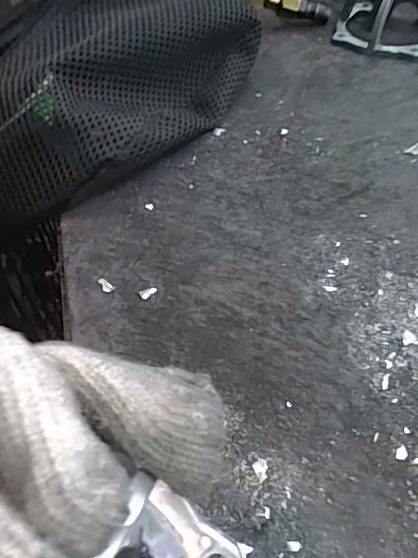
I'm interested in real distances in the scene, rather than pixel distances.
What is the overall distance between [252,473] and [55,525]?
0.315 ft

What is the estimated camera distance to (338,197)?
0.279 metres

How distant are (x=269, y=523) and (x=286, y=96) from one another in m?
0.282

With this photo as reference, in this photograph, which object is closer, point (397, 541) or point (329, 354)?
point (397, 541)

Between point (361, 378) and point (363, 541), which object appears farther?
point (361, 378)

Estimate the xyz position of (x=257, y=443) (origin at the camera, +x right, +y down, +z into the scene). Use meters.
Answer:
(0.018, 0.062, 0.186)

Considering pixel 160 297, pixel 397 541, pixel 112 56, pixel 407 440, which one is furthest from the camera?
pixel 112 56

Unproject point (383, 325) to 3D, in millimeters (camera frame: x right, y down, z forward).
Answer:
(76, 20, 220)

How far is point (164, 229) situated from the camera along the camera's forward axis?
267 mm

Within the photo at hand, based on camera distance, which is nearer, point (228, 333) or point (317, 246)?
point (228, 333)

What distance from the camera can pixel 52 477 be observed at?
0.101m

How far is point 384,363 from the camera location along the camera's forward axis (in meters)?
0.206

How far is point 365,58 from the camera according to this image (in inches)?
15.08

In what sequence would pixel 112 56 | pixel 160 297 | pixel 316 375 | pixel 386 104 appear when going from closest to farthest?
pixel 316 375, pixel 160 297, pixel 112 56, pixel 386 104

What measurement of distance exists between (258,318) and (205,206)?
0.083 metres

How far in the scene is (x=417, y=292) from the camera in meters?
0.231

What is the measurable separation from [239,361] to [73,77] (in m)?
0.190

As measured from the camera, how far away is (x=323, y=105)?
34.4 centimetres

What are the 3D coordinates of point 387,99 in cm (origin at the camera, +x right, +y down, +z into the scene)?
(11.6, -11.6, 34.1)

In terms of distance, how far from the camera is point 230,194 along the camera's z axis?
11.30 inches

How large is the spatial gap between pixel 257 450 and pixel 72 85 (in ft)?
0.734

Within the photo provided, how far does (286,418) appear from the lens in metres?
0.192

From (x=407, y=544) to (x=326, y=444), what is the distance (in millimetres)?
40
